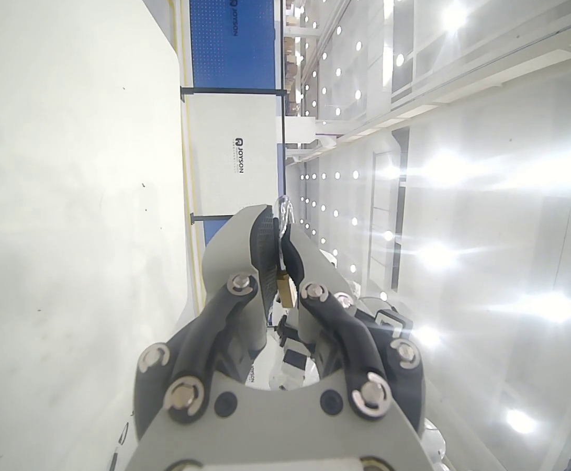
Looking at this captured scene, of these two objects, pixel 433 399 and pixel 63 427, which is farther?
pixel 433 399

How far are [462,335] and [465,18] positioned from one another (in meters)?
4.240

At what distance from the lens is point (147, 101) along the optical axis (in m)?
0.399

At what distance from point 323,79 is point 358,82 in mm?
1595

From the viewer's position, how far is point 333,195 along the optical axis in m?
6.898

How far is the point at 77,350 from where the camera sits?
231mm

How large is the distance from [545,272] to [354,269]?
3839mm

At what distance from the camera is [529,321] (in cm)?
254.9

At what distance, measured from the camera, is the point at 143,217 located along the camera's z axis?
39.2 cm

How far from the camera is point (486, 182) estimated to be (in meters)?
2.935

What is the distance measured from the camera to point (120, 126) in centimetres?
31.4

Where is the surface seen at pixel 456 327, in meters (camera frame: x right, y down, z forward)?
(2.431, 1.318, 3.449)

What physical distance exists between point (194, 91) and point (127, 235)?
3.154m

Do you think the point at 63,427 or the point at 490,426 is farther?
the point at 490,426

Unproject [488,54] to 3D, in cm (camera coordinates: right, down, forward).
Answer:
(243.4, -217.4, 272.8)

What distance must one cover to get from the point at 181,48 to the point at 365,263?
196.04 inches

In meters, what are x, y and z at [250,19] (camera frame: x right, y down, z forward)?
(-0.404, -2.469, 2.734)

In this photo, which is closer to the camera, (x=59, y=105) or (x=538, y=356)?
(x=59, y=105)

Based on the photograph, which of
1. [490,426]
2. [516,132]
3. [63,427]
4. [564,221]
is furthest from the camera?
[490,426]

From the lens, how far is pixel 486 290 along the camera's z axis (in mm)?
3020

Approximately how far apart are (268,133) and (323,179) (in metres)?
4.510

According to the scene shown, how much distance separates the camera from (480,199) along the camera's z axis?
302.7cm

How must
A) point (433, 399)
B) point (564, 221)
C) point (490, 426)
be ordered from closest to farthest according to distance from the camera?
point (564, 221), point (490, 426), point (433, 399)
